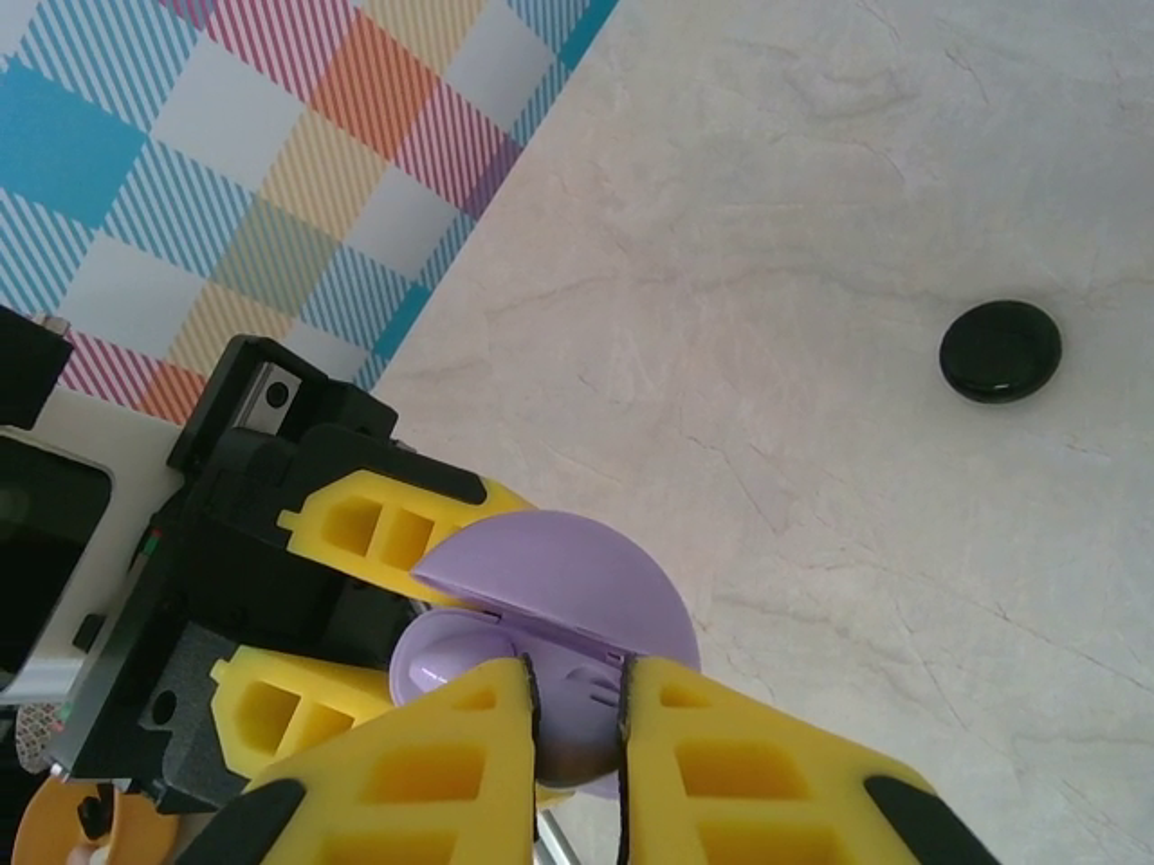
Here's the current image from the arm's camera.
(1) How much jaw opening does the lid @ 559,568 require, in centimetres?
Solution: 1.7
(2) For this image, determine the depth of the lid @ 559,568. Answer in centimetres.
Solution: 10.6
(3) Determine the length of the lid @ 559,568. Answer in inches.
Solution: 1.5
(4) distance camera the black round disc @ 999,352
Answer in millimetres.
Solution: 322
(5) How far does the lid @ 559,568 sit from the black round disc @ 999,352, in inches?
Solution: 11.8
